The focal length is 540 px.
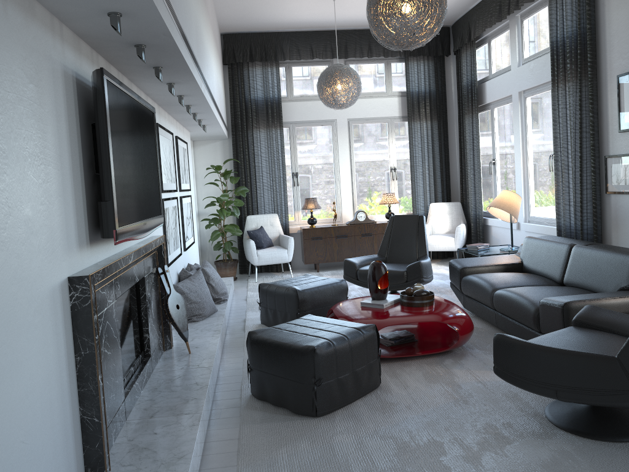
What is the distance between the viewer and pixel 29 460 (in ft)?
5.19

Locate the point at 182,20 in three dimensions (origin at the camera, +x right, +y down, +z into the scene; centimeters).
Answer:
(-69, -100, 282)

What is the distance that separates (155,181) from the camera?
10.7 ft

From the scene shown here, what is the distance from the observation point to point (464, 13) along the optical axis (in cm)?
715

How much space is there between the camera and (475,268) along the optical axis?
4709mm

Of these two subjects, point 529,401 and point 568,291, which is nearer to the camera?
point 529,401

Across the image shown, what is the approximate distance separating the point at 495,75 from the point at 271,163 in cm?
309

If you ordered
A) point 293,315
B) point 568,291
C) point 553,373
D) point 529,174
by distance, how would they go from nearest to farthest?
point 553,373 → point 568,291 → point 293,315 → point 529,174

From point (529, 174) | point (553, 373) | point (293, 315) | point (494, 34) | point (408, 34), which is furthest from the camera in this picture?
point (494, 34)

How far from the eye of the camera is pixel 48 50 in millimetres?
1957

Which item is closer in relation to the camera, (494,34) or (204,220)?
(494,34)

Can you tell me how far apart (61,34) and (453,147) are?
6.55 meters

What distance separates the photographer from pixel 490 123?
7.03m

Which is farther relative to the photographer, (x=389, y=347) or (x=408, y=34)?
(x=389, y=347)

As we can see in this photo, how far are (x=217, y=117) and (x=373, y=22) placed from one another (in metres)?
2.43

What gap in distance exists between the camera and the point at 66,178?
6.74 ft

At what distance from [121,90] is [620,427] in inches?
107

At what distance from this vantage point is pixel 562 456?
227 centimetres

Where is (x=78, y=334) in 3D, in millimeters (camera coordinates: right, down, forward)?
(-871, 442, 2007)

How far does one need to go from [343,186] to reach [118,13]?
586cm

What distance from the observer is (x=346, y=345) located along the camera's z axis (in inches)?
115

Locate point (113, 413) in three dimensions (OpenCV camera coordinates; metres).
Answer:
(-0.87, 0.86, 2.35)

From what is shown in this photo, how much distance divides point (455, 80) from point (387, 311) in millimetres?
5160
